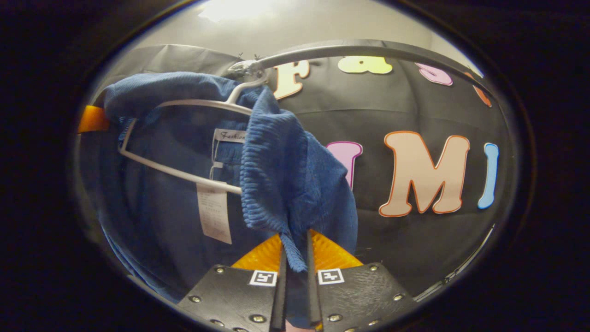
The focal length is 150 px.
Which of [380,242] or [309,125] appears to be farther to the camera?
[309,125]

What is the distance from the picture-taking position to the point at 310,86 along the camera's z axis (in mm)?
565

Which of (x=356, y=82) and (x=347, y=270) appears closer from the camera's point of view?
(x=347, y=270)

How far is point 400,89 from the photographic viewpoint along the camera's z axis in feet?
1.208

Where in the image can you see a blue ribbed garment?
(286, 175)

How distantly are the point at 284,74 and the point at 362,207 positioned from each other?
815 millimetres

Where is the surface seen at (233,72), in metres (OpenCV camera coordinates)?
(-0.087, -0.153, 0.147)

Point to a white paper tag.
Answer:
(214,212)

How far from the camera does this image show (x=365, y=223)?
0.441 meters

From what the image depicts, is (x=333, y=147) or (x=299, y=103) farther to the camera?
(x=299, y=103)

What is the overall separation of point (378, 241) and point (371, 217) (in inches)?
4.47

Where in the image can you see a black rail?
(368, 50)

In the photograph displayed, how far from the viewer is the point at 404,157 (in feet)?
1.143

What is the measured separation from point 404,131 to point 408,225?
351mm

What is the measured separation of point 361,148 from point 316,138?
17.3cm

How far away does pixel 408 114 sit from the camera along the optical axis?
0.355 meters

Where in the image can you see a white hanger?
(191, 103)

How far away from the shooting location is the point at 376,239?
0.414 m

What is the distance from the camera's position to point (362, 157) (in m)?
0.446

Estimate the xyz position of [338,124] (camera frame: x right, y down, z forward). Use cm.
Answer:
(15.3, -18.4, 49.3)

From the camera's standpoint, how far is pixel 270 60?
13.7cm
